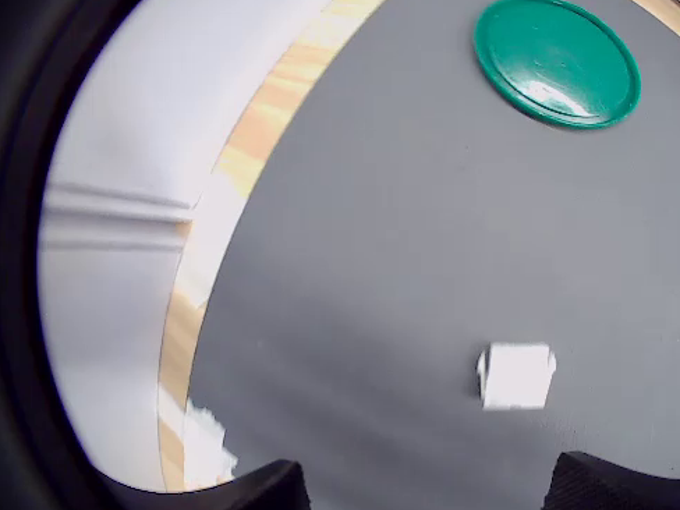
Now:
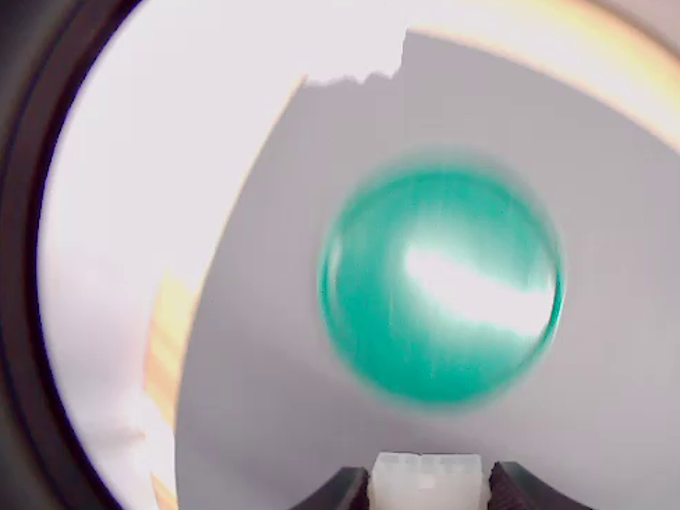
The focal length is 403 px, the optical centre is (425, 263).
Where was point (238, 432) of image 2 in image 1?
[355, 177]
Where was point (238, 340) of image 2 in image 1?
[379, 86]
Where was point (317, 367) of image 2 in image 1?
[461, 101]
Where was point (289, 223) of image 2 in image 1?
[437, 13]
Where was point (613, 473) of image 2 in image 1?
out of view
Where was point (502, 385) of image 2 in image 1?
[609, 132]
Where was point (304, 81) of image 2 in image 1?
out of view
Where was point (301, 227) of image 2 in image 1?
[449, 16]
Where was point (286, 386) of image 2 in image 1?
[427, 119]
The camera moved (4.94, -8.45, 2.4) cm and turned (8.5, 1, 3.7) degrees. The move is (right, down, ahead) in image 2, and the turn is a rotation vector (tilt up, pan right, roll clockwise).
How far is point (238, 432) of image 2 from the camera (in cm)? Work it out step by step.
Same point in image 1: (355, 177)
Lens distortion: too large to triangulate
Depth by eye ≈ 13.7 cm
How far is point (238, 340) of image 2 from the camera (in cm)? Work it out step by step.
Same point in image 1: (379, 86)
Lens distortion: too large to triangulate
Depth by eye ≈ 14.3 cm
